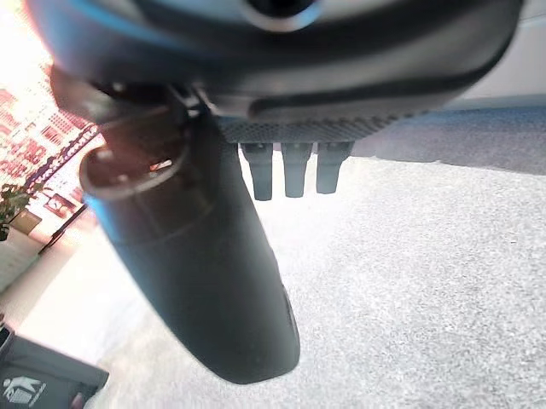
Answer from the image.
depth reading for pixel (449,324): 37.9 centimetres
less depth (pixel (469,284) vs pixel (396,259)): Pixel (469,284)
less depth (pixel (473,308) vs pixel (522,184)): Pixel (473,308)
